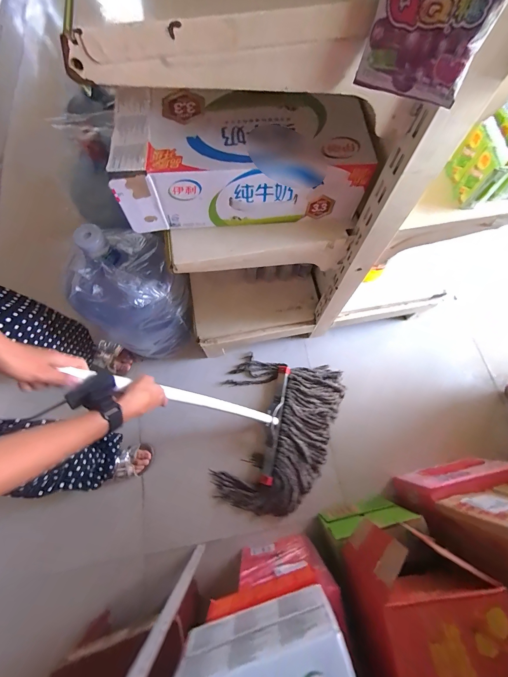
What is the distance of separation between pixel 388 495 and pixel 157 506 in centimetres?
77.3

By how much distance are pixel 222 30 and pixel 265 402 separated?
0.877m

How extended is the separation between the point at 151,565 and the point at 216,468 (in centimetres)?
31.6

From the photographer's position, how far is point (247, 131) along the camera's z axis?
0.448 meters

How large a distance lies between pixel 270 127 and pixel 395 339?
859 mm

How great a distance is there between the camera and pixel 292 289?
88.7cm

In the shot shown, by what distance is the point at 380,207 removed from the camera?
436mm

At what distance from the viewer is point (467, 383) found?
99.8cm

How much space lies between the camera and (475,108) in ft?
0.966

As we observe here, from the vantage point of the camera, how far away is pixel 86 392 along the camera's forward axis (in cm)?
42.0

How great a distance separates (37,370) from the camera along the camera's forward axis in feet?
1.260

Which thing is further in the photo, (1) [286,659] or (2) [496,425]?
(2) [496,425]

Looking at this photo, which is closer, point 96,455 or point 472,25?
point 472,25

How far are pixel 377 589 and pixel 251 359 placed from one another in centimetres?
66.1

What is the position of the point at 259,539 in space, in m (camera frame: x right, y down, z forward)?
(0.018, 0.632, 0.873)

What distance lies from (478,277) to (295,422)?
84.0 centimetres

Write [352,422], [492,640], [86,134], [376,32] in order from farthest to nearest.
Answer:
1. [352,422]
2. [86,134]
3. [492,640]
4. [376,32]

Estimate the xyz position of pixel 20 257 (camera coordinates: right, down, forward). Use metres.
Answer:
(-1.227, -0.425, 1.459)

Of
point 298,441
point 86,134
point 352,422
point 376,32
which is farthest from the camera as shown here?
point 352,422

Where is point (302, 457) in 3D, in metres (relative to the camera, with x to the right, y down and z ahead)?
(0.153, 0.374, 0.870)

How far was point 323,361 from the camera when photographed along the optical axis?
1023 mm

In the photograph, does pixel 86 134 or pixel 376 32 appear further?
pixel 86 134

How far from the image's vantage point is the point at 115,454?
819mm
